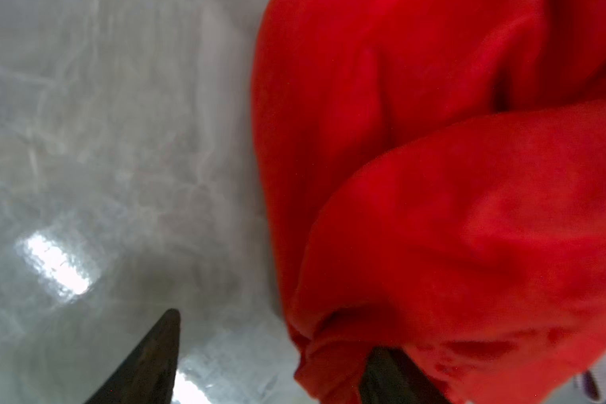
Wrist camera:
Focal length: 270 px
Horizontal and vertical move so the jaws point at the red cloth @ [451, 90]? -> 2.3 in to the right and 2.8 in up
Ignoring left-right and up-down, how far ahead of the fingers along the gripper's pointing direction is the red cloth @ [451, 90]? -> about 1.0 in
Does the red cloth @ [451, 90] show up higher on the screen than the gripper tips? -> yes
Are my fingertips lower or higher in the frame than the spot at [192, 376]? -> higher
